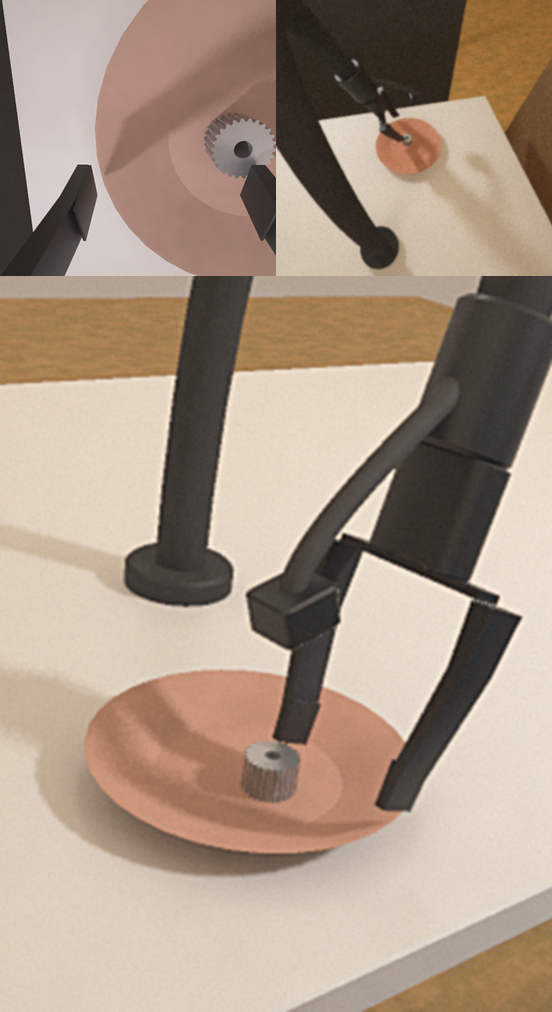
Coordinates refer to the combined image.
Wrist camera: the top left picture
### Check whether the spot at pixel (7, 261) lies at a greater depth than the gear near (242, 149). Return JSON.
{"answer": true}

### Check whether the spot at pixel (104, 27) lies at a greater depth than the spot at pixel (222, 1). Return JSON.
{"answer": true}

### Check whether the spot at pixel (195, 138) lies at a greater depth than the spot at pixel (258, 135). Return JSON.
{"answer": true}

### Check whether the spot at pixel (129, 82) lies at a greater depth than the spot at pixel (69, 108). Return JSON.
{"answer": false}

